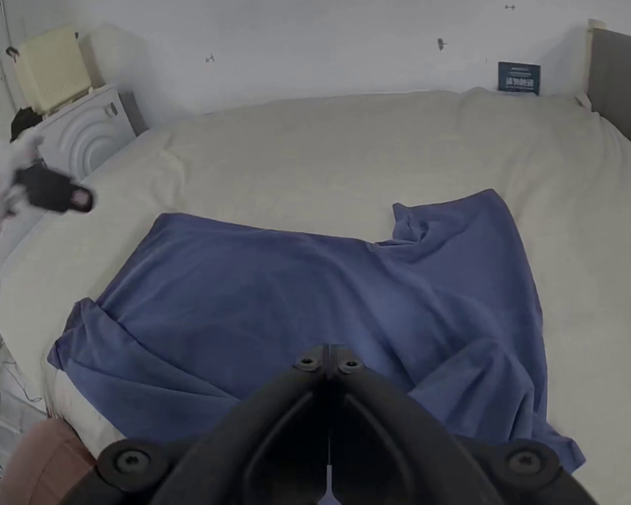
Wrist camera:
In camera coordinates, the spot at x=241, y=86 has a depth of 109.6 cm.
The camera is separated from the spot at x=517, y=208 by 34.8 cm.
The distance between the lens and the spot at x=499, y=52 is 69.2 cm.
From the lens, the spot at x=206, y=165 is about 67.0 cm away.
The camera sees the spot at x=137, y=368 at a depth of 27.3 cm.
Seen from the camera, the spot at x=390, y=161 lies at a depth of 51.4 cm.
